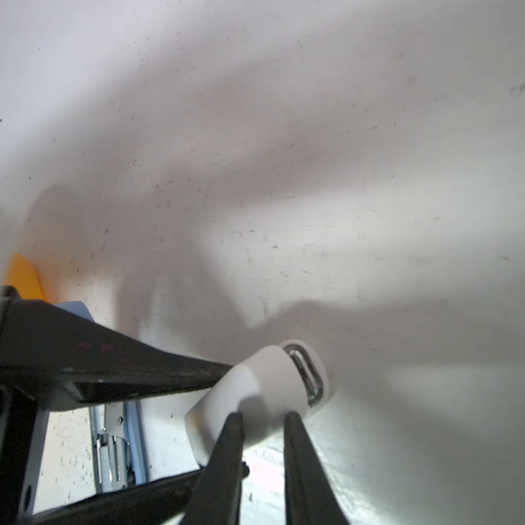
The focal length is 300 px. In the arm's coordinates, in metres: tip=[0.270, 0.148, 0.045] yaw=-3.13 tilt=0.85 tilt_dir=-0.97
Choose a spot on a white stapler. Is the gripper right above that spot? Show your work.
White stapler: pixel (265, 375)
Where the gripper would land: (263, 425)
Offset right in the picture ≈ -0.001 m
Offset up in the picture ≈ 0.014 m
Picture right, in the arm's axes = (cos(yaw), sin(yaw)) = (cos(-3.13), sin(-3.13)) = (-1.000, -0.012)
Picture up, in the arm's axes = (-sin(yaw), cos(yaw)) = (0.012, -1.000)
Move = offset right × picture right + offset up × picture up = -0.001 × (-1.000, -0.012) + 0.014 × (0.012, -1.000) = (0.001, -0.014) m
New position = tip + move = (0.270, 0.148) + (0.001, -0.014) = (0.271, 0.134) m
Length of the move = √(0.001² + (-0.014)²) = 0.014 m
Lined up (within 0.02 m)? 0.014 < 0.02, so yes
